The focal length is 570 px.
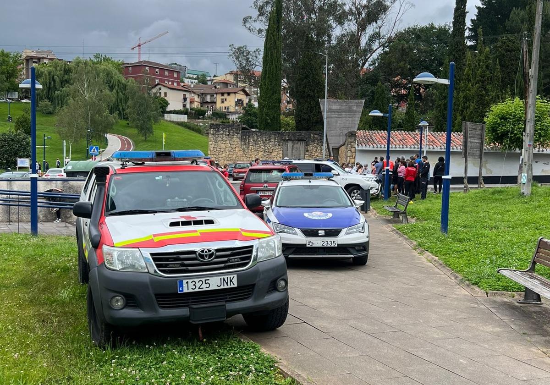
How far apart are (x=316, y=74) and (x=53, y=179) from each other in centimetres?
3484

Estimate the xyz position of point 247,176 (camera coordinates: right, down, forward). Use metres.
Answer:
(-0.95, -0.54, 19.34)

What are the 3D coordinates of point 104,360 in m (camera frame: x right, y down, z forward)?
(-1.53, 1.50, 5.06)

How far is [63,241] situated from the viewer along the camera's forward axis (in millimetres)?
12938

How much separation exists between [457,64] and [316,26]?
543 inches

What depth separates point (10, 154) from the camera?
195ft

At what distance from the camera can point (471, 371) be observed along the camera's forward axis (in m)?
5.21

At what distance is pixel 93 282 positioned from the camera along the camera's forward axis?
541 centimetres

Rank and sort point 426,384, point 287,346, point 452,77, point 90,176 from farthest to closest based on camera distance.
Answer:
point 452,77
point 90,176
point 287,346
point 426,384

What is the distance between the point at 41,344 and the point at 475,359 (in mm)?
4271

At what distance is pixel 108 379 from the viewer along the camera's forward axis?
4609 millimetres

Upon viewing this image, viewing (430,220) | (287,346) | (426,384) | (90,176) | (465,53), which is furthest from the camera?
(465,53)

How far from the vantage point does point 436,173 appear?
24.6 metres

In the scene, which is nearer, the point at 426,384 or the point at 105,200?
the point at 426,384

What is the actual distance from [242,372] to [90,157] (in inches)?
2596

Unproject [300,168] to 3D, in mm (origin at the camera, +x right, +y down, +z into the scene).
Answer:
(1148, -1086, 25531)

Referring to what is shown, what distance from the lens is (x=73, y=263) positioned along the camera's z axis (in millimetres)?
9836

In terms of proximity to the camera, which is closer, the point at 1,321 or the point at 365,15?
the point at 1,321

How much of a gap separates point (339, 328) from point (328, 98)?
52354mm

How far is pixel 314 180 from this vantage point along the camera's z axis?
41.1 feet

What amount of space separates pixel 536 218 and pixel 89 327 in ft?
40.4

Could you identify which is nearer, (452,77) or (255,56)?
(452,77)

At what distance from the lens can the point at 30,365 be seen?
4.97 metres
